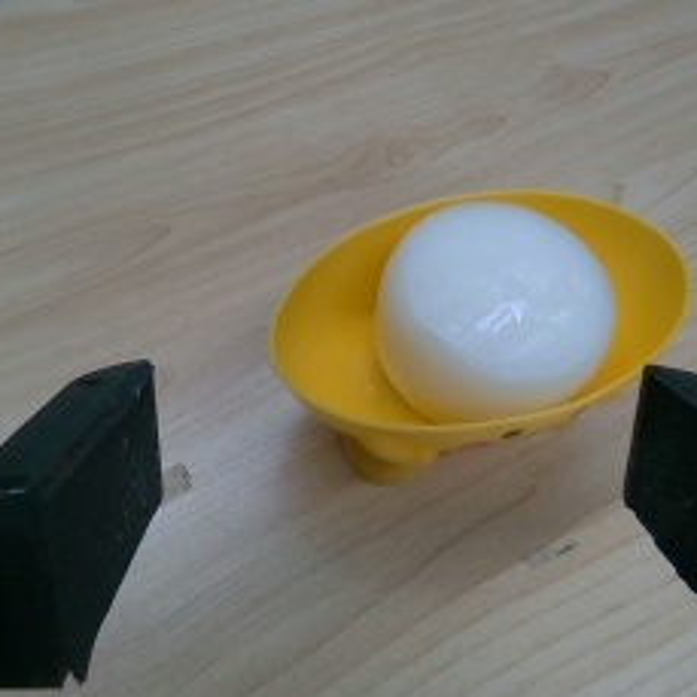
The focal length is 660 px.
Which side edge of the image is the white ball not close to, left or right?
Left

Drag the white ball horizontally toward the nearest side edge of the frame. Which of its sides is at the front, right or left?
Right

